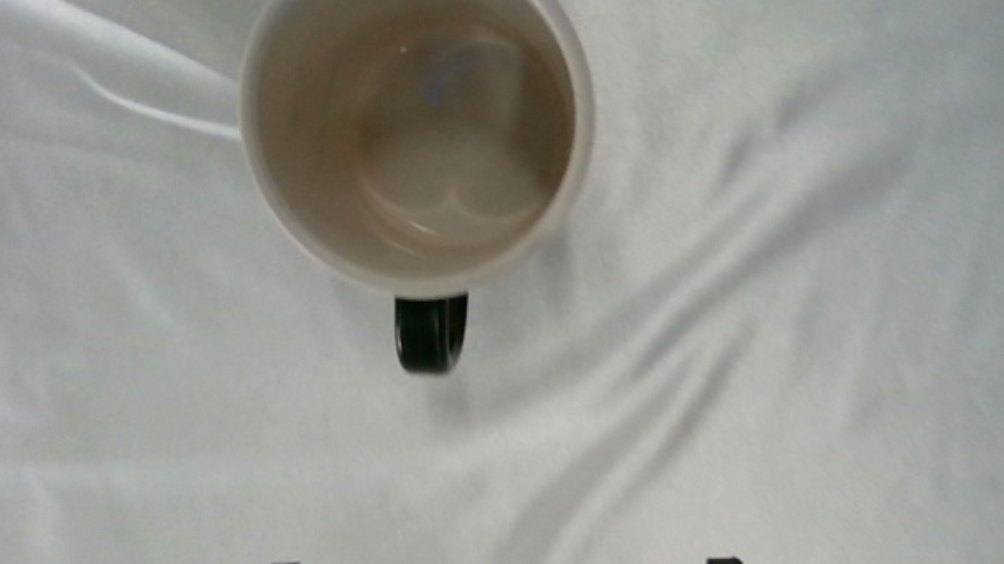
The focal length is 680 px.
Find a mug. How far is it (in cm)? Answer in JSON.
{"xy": [414, 110], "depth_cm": 25.1}
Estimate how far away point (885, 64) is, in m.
0.251
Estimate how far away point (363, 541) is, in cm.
28.7
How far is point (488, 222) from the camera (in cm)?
25.8
